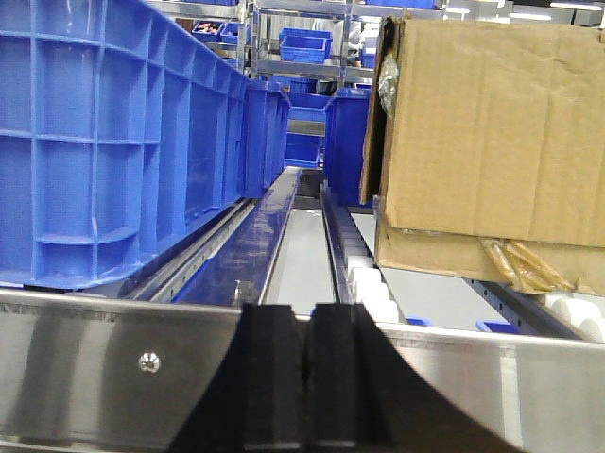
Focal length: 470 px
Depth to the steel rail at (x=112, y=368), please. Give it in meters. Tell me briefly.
Around 0.189 m.
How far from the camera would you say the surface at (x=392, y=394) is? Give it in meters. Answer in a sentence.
It's about 0.077 m away.
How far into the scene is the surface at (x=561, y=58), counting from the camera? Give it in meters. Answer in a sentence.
The camera is 0.335 m from the surface at (x=561, y=58).
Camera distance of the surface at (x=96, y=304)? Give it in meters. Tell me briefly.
0.190 m from the camera.
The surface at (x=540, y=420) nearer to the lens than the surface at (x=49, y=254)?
yep
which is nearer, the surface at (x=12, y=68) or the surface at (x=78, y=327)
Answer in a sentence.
That's the surface at (x=78, y=327).
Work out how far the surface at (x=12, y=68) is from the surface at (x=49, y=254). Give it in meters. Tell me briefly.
Just about 0.098 m.
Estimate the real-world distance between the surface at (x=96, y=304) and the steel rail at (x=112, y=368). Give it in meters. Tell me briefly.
0.027 m
